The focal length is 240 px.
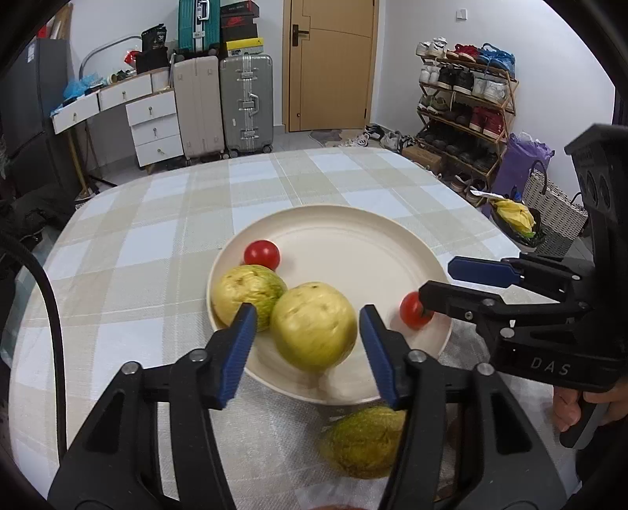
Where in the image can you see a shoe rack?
[470,99]

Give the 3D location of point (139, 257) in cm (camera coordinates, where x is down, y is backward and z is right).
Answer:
(1.5, -25.9, -22.0)

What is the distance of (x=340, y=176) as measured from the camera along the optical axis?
433 mm

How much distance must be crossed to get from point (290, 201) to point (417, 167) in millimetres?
326

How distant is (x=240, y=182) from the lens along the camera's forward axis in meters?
0.404

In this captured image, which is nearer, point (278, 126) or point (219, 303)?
point (219, 303)

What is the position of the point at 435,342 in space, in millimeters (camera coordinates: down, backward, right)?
(82, -172, 109)

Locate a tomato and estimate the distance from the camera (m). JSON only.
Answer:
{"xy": [261, 254], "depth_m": 0.225}

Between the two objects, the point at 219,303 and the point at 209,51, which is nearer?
the point at 219,303

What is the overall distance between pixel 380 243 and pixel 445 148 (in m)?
1.678

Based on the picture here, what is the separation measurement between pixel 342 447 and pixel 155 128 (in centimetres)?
205.1

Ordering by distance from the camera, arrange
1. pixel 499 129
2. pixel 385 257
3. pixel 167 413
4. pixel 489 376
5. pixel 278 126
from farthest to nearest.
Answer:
1. pixel 278 126
2. pixel 499 129
3. pixel 385 257
4. pixel 167 413
5. pixel 489 376

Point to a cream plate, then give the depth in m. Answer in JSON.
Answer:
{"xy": [353, 235], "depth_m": 0.292}

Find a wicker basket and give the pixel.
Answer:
(550, 204)

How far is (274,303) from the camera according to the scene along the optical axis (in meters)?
0.173

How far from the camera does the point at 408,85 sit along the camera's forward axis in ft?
6.157

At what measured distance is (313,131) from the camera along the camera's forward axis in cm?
234.8

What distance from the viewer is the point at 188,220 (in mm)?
318

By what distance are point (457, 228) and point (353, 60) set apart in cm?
258.4

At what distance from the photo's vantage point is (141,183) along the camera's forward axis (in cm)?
41.5

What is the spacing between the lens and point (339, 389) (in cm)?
16.3
